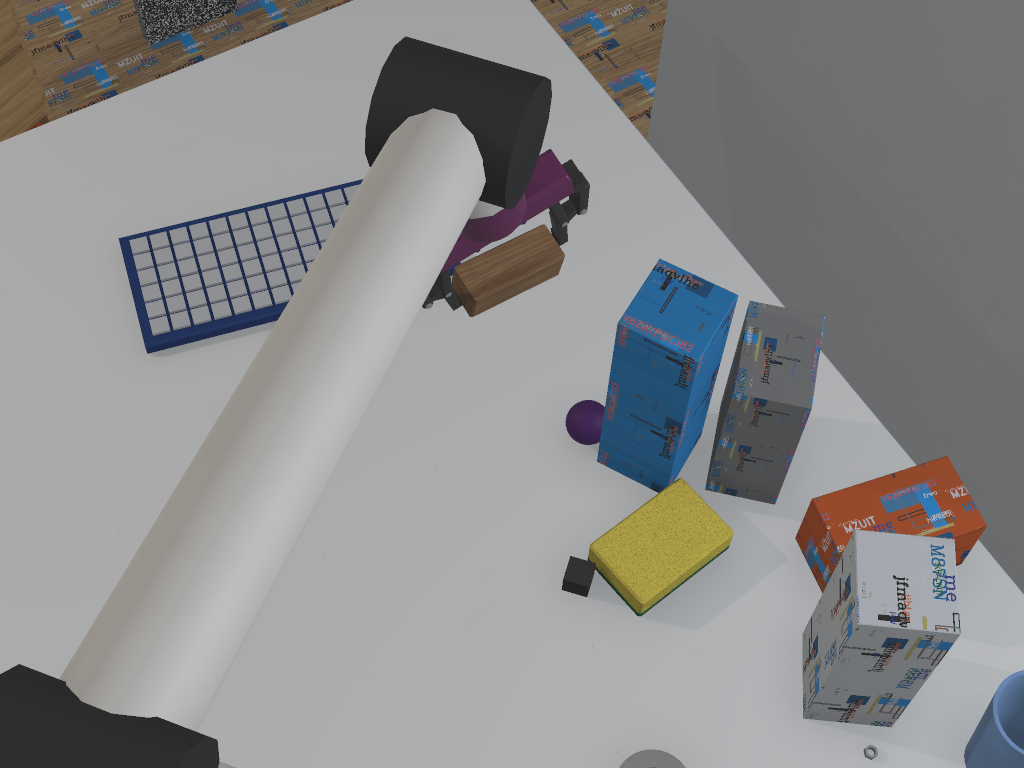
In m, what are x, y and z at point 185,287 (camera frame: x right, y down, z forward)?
(-0.303, -0.089, 1.378)

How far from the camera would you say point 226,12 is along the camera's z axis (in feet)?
9.084

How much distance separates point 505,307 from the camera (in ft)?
4.575

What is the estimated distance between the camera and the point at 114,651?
0.562 metres

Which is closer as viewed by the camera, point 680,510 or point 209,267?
point 680,510

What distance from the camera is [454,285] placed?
1.030 m

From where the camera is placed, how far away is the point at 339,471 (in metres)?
1.300

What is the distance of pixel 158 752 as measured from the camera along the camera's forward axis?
532 mm

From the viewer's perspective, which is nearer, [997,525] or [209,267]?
[209,267]

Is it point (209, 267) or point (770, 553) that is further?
point (209, 267)

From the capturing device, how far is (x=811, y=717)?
1189 millimetres

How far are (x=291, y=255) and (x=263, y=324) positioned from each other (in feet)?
0.238

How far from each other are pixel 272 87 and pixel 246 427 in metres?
0.967

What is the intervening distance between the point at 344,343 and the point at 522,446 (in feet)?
2.172

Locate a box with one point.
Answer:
(891, 510)

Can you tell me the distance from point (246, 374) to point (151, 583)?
0.119 m

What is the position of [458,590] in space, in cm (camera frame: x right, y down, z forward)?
(-4.5, 17.3, 124.4)

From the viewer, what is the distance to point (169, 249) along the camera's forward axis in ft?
4.593
